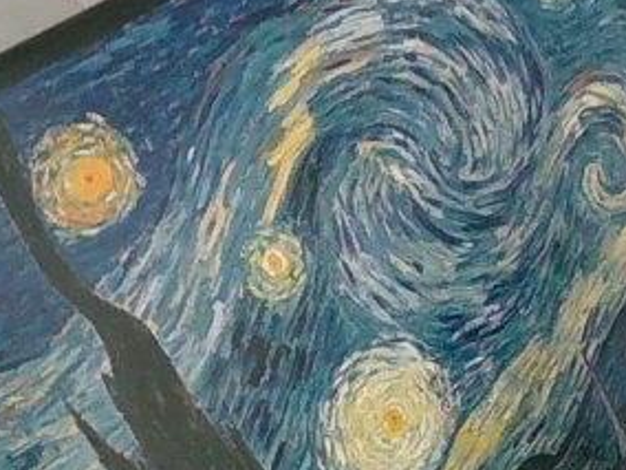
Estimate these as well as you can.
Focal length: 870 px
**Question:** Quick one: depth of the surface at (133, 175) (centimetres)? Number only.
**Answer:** 13.5

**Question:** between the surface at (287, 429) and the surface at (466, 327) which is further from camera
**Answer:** surface at (466, 327)

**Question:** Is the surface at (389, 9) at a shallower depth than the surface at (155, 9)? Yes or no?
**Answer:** no

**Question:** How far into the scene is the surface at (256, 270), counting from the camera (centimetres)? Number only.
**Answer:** 14.9

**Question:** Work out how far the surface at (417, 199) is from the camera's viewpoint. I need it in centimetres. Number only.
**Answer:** 17.0

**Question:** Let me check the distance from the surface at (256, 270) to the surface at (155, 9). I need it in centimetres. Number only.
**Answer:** 4.6

